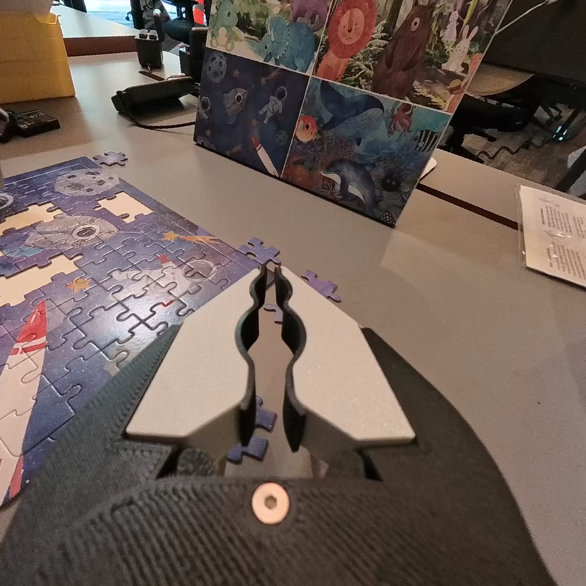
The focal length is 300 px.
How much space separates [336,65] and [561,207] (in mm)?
357

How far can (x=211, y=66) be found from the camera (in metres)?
0.37

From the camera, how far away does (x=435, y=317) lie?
257 millimetres

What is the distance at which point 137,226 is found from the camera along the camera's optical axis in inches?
10.99

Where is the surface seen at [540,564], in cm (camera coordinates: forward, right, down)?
(4.9, 3.8, 4.2)

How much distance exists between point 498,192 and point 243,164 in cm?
35.8

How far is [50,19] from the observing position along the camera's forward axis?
0.41 meters

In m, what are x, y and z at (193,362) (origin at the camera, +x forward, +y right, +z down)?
(0.080, -0.027, 0.019)

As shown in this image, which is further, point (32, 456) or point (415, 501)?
point (32, 456)

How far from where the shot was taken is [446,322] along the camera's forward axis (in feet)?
0.84

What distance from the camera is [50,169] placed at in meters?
0.32

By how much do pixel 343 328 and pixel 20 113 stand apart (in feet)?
1.75

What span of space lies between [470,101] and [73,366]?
223.8cm

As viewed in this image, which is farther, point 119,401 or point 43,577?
point 119,401

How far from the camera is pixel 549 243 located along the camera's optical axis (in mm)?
362

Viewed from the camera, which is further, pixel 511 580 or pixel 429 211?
pixel 429 211

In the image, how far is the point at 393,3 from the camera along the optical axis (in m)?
0.28

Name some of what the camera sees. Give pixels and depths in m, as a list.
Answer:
- yellow box (15, 54): 0.397 m
